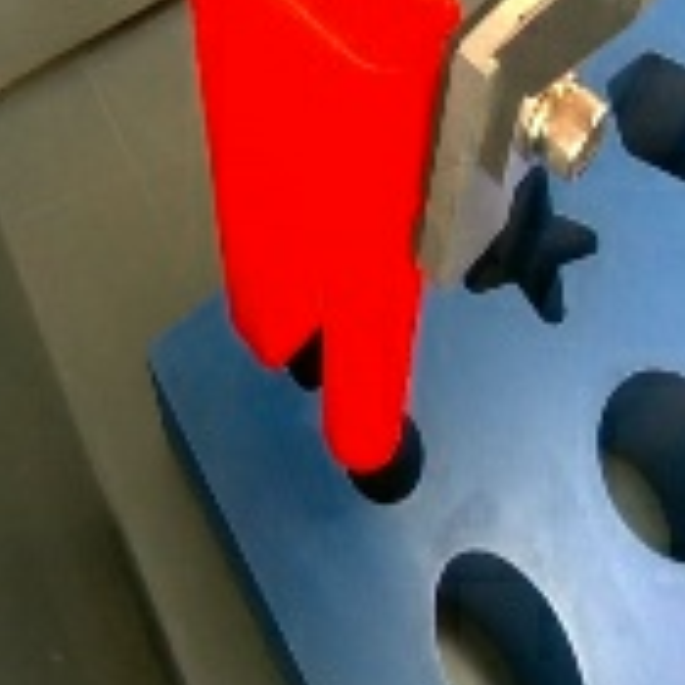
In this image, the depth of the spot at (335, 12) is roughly 11.1 cm.
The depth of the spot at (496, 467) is 21.9 cm.
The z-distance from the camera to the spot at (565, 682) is 21.2 cm.
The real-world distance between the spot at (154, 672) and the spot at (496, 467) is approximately 11.0 cm.
